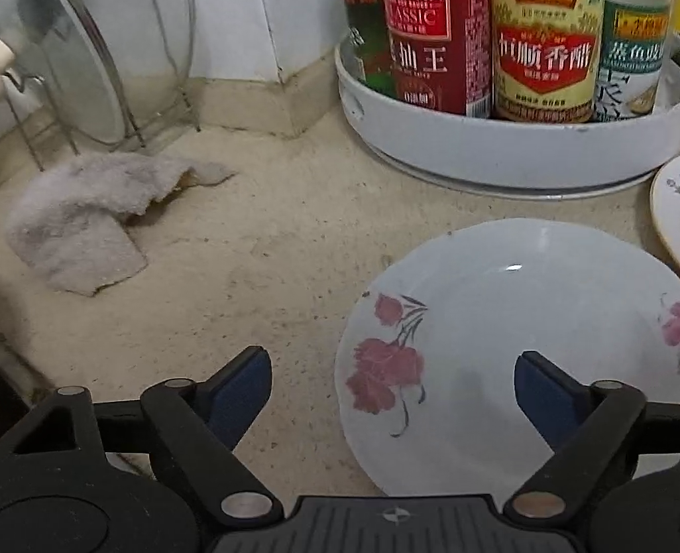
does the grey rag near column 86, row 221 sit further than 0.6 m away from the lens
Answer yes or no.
No.
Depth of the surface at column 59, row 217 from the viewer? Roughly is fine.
Somewhere near 0.30 m.
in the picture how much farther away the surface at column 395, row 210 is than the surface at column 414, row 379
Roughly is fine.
The surface at column 395, row 210 is farther by 0.10 m.
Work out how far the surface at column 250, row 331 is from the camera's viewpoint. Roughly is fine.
0.26 m or so.
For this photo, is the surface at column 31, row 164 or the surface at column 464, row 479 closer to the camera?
The surface at column 464, row 479 is the nearer one.
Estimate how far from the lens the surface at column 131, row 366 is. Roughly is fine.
About 0.26 m from the camera.
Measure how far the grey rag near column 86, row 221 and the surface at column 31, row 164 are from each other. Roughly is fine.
It comes to 0.24 m.
